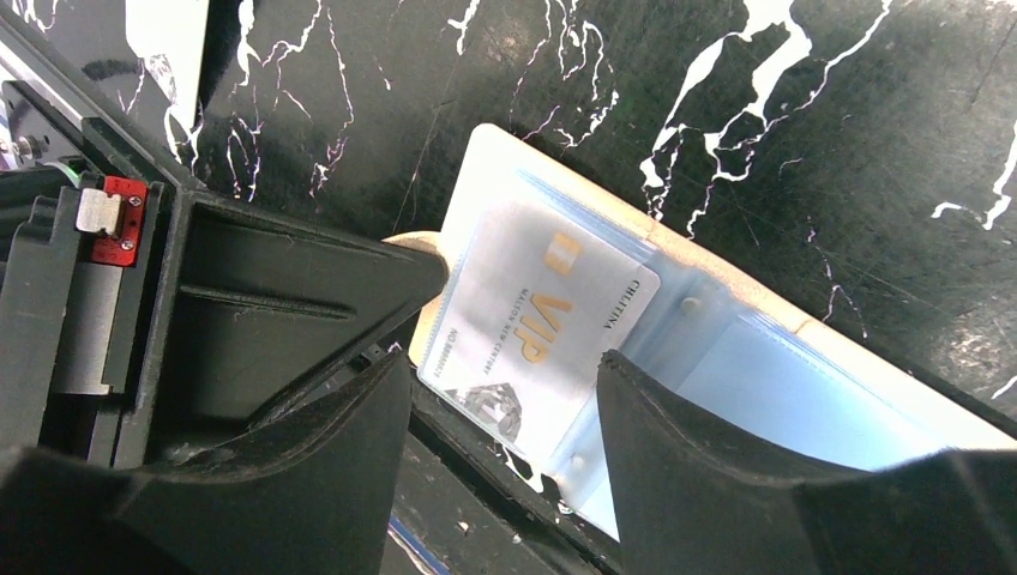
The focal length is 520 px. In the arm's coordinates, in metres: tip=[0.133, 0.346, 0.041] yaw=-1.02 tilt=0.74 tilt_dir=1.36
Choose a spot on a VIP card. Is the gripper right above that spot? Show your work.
VIP card: at (540, 324)
Where the gripper would land: (535, 334)
Error right in the picture ≈ 0.001 m
Error up in the picture ≈ 0.004 m
Picture right, in the arm's axes = (cos(yaw), sin(yaw)) = (cos(-1.02), sin(-1.02)) = (0.523, -0.852)
Picture up, in the arm's axes = (-sin(yaw), cos(yaw)) = (0.852, 0.523)
Move = error right × picture right + error up × picture up = 0.001 × (0.523, -0.852) + 0.004 × (0.852, 0.523) = (0.004, 0.001) m
Goal = tip + move = (0.133, 0.346) + (0.004, 0.001) = (0.137, 0.347) m
Length of the move = √(0.004² + 0.001²) = 0.004 m
Lined up (within 0.02 m)? 0.004 < 0.02, so yes
